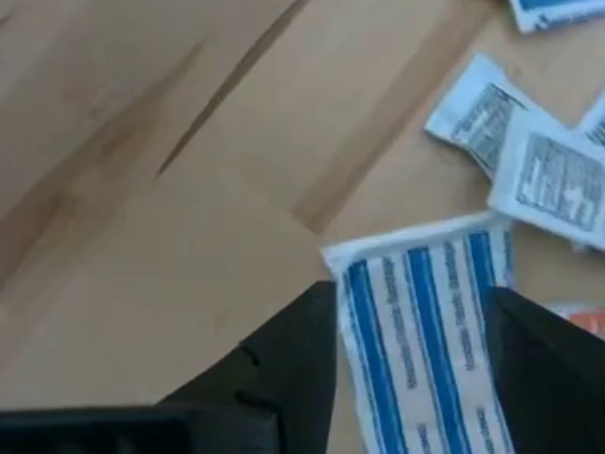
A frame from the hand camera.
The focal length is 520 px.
camera-to-blue striped packet near 434,356 distance: 14 centimeters
lens-to-point at 299,291 distance: 14 centimeters
measured distance the blue striped packet near 434,356 to the point at 234,289: 6 centimeters
measured depth of the point at 553,216: 14 centimeters
the point at 84,280 distance to camera: 14 centimeters
